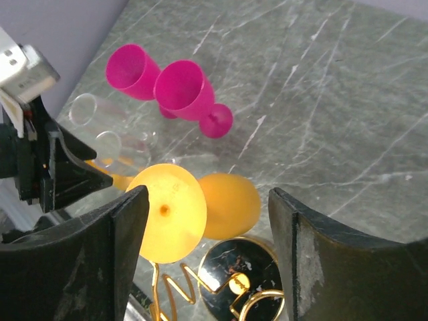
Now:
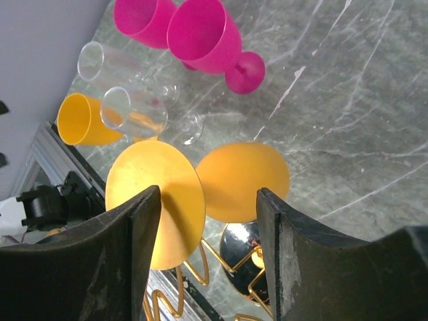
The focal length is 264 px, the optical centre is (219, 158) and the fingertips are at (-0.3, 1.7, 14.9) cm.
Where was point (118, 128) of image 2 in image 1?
[105, 167]
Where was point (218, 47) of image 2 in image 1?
[198, 99]
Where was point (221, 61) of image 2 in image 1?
[199, 111]
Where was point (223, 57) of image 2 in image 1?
[201, 107]
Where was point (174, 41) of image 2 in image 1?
[160, 94]
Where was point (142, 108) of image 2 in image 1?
[130, 149]
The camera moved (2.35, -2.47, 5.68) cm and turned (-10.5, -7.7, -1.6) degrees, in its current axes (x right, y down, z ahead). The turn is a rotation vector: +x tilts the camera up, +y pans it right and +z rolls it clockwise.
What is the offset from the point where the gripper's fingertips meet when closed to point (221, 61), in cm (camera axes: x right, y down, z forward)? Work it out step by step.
In image 1: (199, 111)
Lens distortion: small
With the camera's turn undone = (199, 111) rotated by (10.5, 7.7, 1.6) degrees = (237, 59)
Disparity in x = 237 − 221 = 16 px
Pixels from centre = 237 − 219 = 18 px
Depth = (focal length × move right − pixels from centre × move ahead) ÷ disparity = (264 × 2.35 − 18 × 5.68) ÷ 16 = (620.4 − 102.24) ÷ 16 = 518.16 ÷ 16 = 32.4 cm
Right of the camera = (x − centre x) × depth ÷ focal length = (221 − 219) × 32.4 ÷ 264 = 0.2 cm
Down from the camera = (y − centre y) × depth ÷ focal length = (61 − 158) × 32.4 ÷ 264 = -11.9 cm
Offset = (right, down, depth) − fingertips = (0.2, -11.9, 32.4) − (-0.3, 1.7, 14.9) = (0.5, -13.6, 17.5) cm
Would closing now pinch that exact spot? no
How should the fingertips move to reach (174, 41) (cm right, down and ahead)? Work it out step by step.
In image 1: (160, 94)
Lens distortion: small
With the camera's turn undone = (160, 94) rotated by (10.5, 7.7, 1.6) degrees = (196, 40)
Disparity in x = 196 − 174 = 22 px
Pixels from centre = 196 − 219 = -23 px
Depth = (focal length × move right − pixels from centre × move ahead) ÷ disparity = (264 × 2.35 − (-23) × 5.68) ÷ 22 = (620.4 − (-130.64)) ÷ 22 = 751.04 ÷ 22 = 34.1 cm
Right of the camera = (x − centre x) × depth ÷ focal length = (174 − 219) × 34.1 ÷ 264 = -5.8 cm
Down from the camera = (y − centre y) × depth ÷ focal length = (41 − 158) × 34.1 ÷ 264 = -15.1 cm
Offset = (right, down, depth) − fingertips = (-5.8, -15.1, 34.1) − (-0.3, 1.7, 14.9) = (-5.5, -16.8, 19.2) cm
Would closing now pinch that exact spot? no
